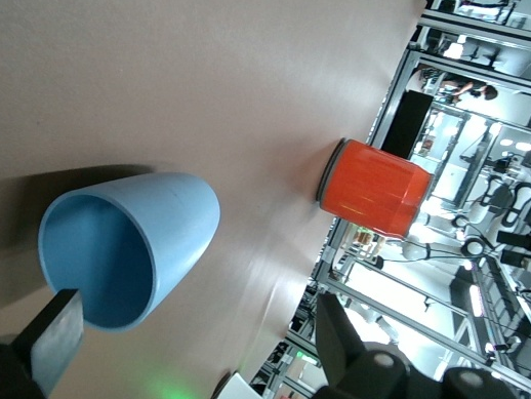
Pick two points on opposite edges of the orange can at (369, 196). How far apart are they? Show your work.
True size ≈ 16.9 cm
Opposite edges: (358, 225), (387, 153)
Size in the image = √((387 − 358)² + (225 − 153)²) = 78 px
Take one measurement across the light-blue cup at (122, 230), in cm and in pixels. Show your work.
True size ≈ 7.4 cm
Opposite edges: (79, 189), (178, 282)
Size in the image = √((178 − 79)² + (282 − 189)²) = 136 px
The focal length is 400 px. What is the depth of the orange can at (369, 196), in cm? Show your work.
Depth = focal length × true size / size in the image = 400 × 16.9 / 78 = 86.7 cm
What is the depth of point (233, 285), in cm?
60.3
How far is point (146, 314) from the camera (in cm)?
20.0
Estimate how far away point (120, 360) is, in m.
0.369
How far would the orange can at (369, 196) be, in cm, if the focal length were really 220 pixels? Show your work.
Depth = focal length × true size / size in the image = 220 × 16.9 / 78 = 47.7 cm
